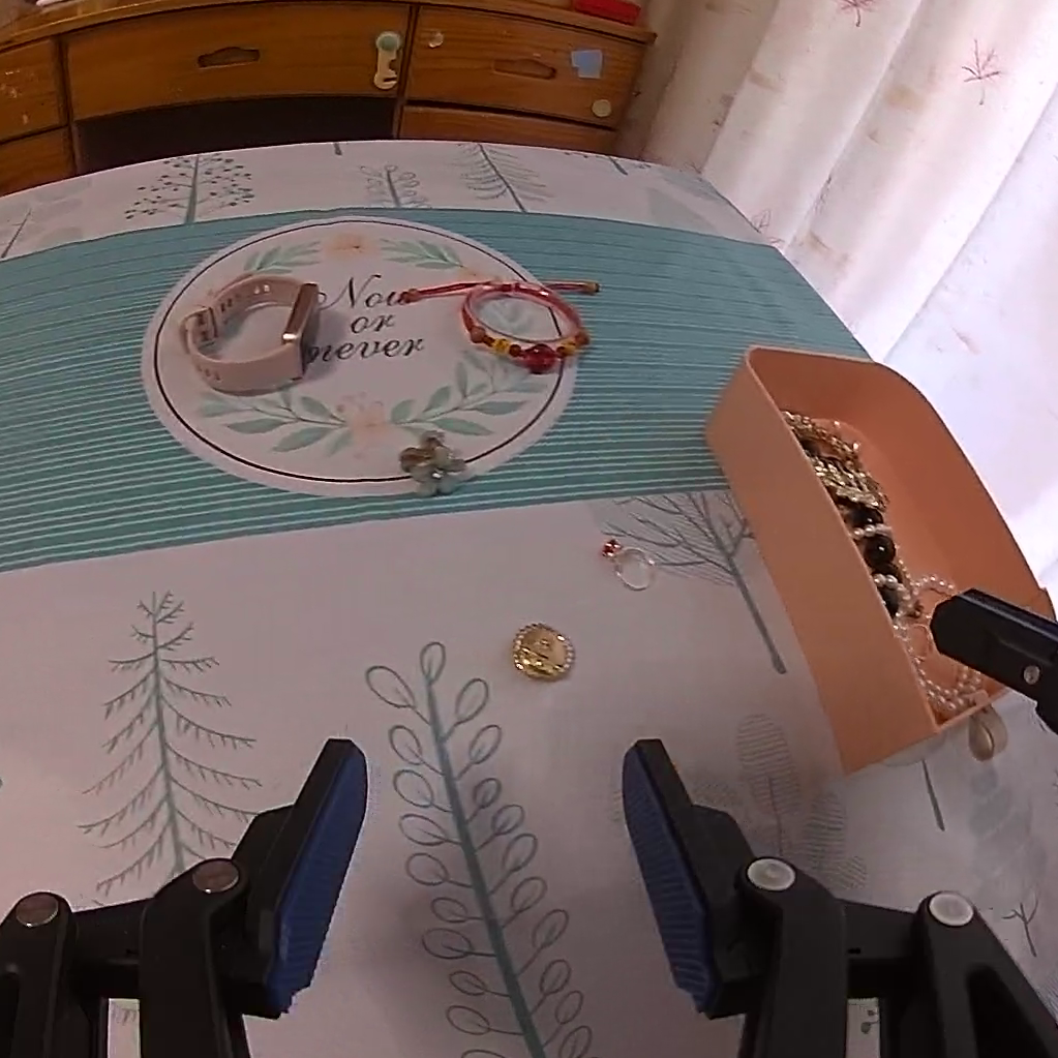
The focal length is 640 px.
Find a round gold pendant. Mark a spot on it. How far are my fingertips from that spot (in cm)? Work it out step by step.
Where the fingertips would meet: pixel (495, 744), depth ~ 13.1 cm
Round gold pendant: pixel (543, 651), depth ~ 20.8 cm
Ahead = object depth - fingertip depth = 20.8 - 13.1 = 7.7 cm
Right of the fingertips ~ 1.6 cm
Down from the fingertips ~ -1.1 cm
Straight-line distance = sqrt(ahead**2 + right**2 + down**2) = sqrt(7.7**2 + 1.6**2 + (-1.1)**2) = 7.9 cm
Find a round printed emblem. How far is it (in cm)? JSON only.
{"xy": [359, 365], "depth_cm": 26.3}
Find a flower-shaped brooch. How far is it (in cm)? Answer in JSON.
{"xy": [431, 460], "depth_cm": 22.6}
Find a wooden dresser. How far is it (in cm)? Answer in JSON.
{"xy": [266, 85], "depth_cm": 64.5}
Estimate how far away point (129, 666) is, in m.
0.18
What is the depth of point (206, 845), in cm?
15.9
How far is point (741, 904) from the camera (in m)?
0.07
